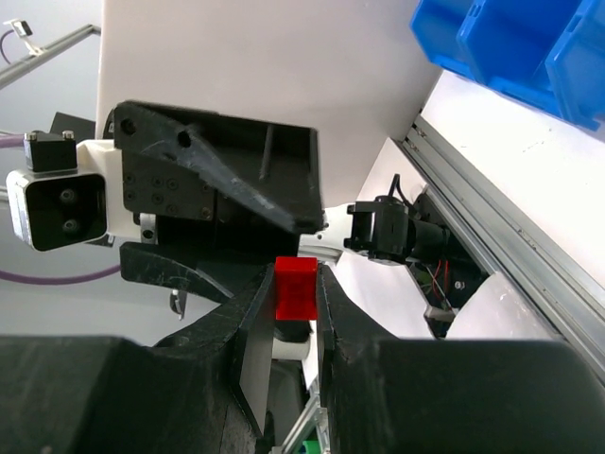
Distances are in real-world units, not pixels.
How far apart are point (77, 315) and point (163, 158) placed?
10.006 ft

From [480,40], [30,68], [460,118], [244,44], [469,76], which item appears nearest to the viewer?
[480,40]

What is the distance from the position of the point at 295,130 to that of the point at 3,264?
2823mm

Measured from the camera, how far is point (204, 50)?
613mm

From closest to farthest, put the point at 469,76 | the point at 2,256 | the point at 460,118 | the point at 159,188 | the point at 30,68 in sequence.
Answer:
1. the point at 159,188
2. the point at 469,76
3. the point at 460,118
4. the point at 30,68
5. the point at 2,256

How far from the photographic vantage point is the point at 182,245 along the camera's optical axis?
0.685ft

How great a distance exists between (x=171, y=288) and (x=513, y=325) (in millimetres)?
375

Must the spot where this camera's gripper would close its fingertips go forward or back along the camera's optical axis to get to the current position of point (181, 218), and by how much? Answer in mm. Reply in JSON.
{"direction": "forward", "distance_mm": 71}

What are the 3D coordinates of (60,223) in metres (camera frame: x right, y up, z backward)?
(-0.141, 0.000, -0.208)

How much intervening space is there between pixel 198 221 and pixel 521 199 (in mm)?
389

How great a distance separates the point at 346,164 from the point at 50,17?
1.52 meters

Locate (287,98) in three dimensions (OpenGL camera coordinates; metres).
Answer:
(-0.043, 0.233, -0.688)

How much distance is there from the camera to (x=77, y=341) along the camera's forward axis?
3.4cm

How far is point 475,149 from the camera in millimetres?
533

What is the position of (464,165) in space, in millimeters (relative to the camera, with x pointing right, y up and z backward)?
(232, 88, -556)

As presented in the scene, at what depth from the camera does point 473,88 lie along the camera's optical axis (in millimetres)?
562

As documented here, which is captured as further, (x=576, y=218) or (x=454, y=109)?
(x=454, y=109)

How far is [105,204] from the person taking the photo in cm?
22.3

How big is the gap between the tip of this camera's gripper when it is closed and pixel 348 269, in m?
0.70

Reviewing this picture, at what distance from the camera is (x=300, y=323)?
15.8 centimetres

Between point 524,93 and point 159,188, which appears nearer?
point 159,188

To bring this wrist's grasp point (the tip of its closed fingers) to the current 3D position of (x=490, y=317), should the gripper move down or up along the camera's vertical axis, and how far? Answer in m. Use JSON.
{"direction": "down", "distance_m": 0.093}

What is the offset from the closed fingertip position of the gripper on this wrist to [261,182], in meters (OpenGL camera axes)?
(-0.014, 0.036, 0.000)

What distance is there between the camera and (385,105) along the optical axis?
28.55 inches

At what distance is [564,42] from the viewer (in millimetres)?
298

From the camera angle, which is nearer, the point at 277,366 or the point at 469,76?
the point at 469,76
